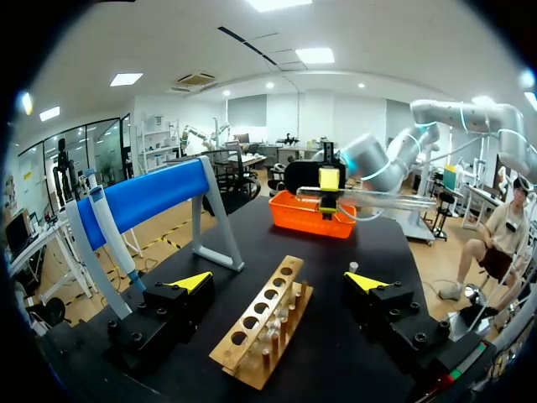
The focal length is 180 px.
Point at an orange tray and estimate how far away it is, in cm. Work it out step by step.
Pixel: (291, 213)
Opposite edges: (269, 203), (349, 235)
Apparent size = sqrt((349 - 269)**2 + (235 - 203)**2) = 86 px
Physical size ~ 28.3 cm
Depth = focal length * physical size / apparent size = 180 * 28.3 / 86 = 59.2 cm
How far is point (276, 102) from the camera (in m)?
4.88
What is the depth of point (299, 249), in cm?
50.5
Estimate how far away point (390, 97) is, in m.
3.46
